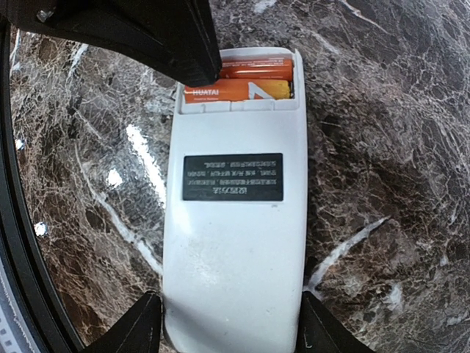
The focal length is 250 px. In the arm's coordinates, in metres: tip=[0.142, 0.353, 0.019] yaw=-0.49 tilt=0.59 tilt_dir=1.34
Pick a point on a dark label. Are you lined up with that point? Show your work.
Dark label: at (232, 176)
Spot straight below the gripper: (228, 305)
Offset right in the picture ≈ 0.003 m
Offset up in the picture ≈ 0.052 m
Picture right, in the arm's axes = (cos(yaw), sin(yaw)) = (cos(-0.49), sin(-0.49)) = (0.882, -0.471)
Picture up, in the arm's axes = (-sin(yaw), cos(yaw)) = (0.471, 0.882)
Move = offset right × picture right + offset up × picture up = 0.003 × (0.882, -0.471) + 0.052 × (0.471, 0.882) = (0.027, 0.044) m
New position = tip + move = (0.142, 0.353) + (0.027, 0.044) = (0.169, 0.397) m
Length of the move = √(0.027² + 0.044²) = 0.052 m
Lined up (within 0.02 m)? 0.052 ≥ 0.02, so no
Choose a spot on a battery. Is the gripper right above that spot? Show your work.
Battery: at (233, 90)
Spot straight below the gripper: (228, 305)
Offset right in the picture ≈ 0.004 m
Offset up in the picture ≈ 0.087 m
Picture right, in the arm's axes = (cos(yaw), sin(yaw)) = (cos(-0.49), sin(-0.49)) = (0.882, -0.471)
Picture up, in the arm's axes = (-sin(yaw), cos(yaw)) = (0.471, 0.882)
Move = offset right × picture right + offset up × picture up = 0.004 × (0.882, -0.471) + 0.087 × (0.471, 0.882) = (0.045, 0.075) m
New position = tip + move = (0.142, 0.353) + (0.045, 0.075) = (0.187, 0.428) m
Length of the move = √(0.045² + 0.075²) = 0.087 m
Lined up (within 0.02 m)? 0.087 ≥ 0.02, so no
